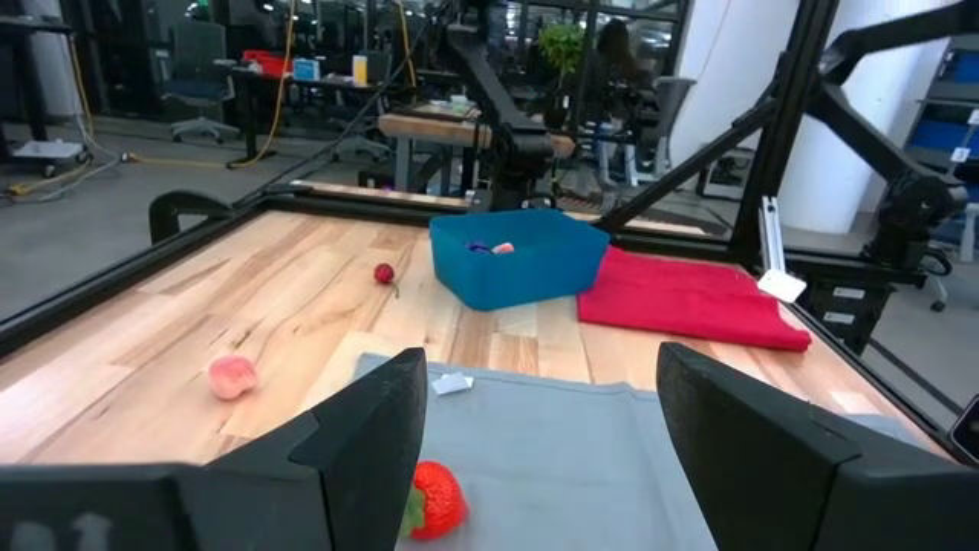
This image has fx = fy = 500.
Which way should the gripper move sideways to bump into the small white tag near [448, 381], left or right, from the camera's view?
A. right
B. left
B
If depth keying removed only the more distant of the small white tag near [448, 381] and the strawberry near [436, 502], would the strawberry near [436, 502] stay in the picture?
A. no
B. yes
B
With fake shallow focus locked on the nearest part of the scene, which of the small white tag near [448, 381] or the strawberry near [436, 502] would look crisper?
A. the small white tag
B. the strawberry
B
